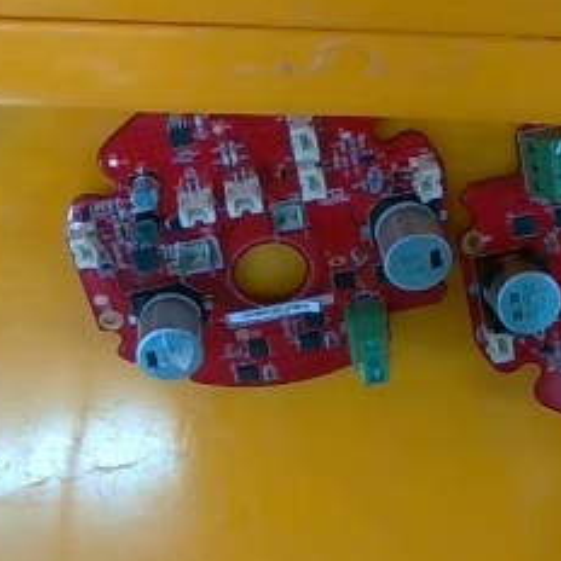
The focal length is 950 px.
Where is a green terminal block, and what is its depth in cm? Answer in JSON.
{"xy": [366, 327], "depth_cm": 23.9}
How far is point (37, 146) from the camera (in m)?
0.23
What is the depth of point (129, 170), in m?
0.22
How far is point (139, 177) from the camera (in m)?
0.22
